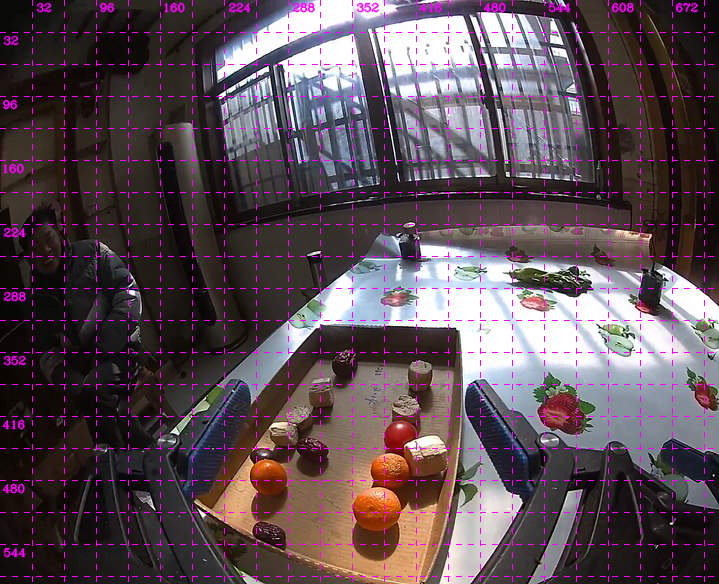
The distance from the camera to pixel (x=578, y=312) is 36 centimeters.
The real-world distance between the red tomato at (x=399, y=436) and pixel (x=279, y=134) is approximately 184 centimeters.
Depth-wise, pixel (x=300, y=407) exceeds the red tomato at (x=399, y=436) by 6 centimeters.
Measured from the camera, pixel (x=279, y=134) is 150 centimeters away.
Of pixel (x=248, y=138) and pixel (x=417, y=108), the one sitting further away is pixel (x=248, y=138).
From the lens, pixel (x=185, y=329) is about 174 centimeters away.
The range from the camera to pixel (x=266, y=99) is 141 centimeters.
